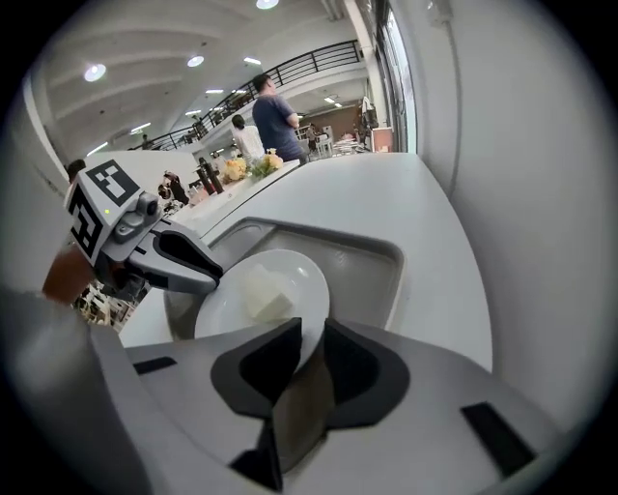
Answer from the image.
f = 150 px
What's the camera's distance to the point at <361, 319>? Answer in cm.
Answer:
It's about 10.9 centimeters away.
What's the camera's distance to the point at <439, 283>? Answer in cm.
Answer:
It's about 11.7 centimeters away.
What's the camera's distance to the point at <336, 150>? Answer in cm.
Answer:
It's about 325.8 centimeters away.
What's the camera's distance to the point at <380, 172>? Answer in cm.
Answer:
It's about 40.3 centimeters away.
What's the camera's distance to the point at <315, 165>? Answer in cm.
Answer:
It's about 70.5 centimeters away.
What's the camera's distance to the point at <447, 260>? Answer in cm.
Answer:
It's about 13.4 centimeters away.
